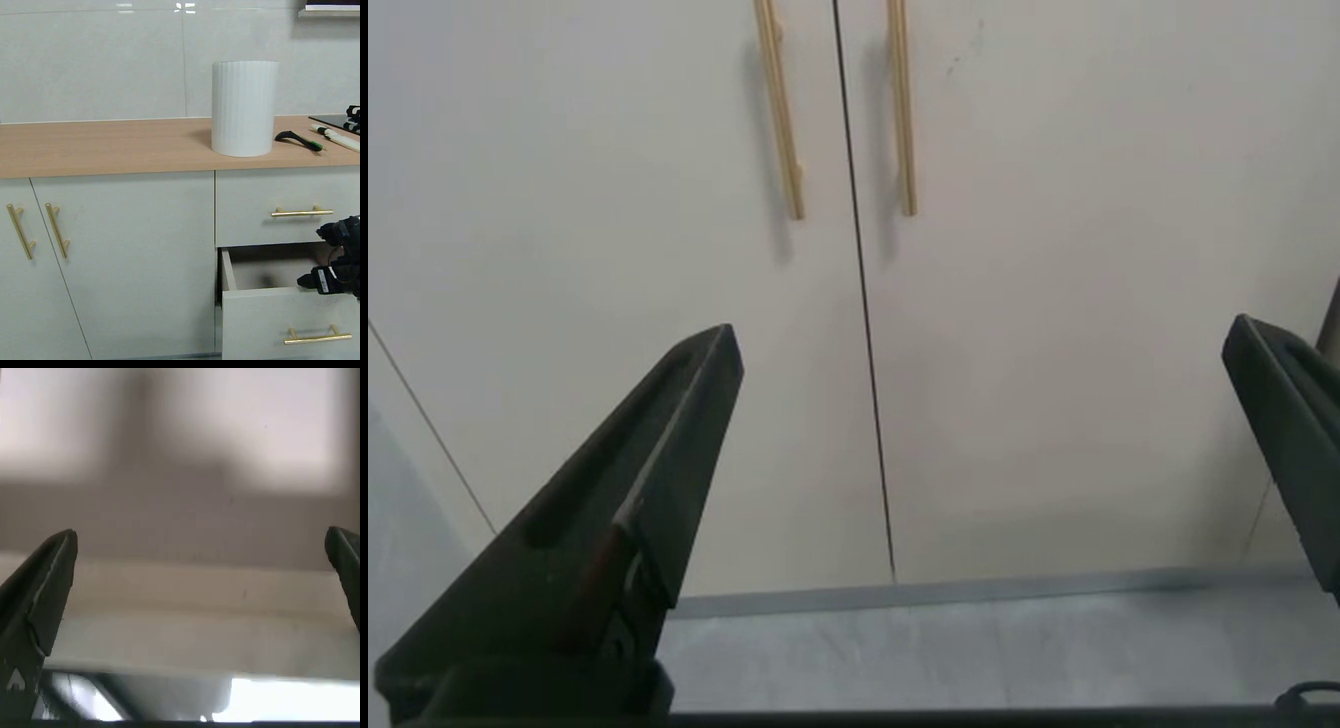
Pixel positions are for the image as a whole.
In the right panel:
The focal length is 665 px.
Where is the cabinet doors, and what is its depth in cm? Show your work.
Position in the image: (1101, 305)
Edges: (869, 290), (1332, 290)
Size in pixels = 1332 - 869 = 463 px
Actual size ≈ 39.6 cm
Depth = focal length · actual size / size in pixels = 665 · 39.6 / 463 = 56.9 cm
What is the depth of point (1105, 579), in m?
0.814
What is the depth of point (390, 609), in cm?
58.0
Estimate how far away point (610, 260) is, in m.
0.499
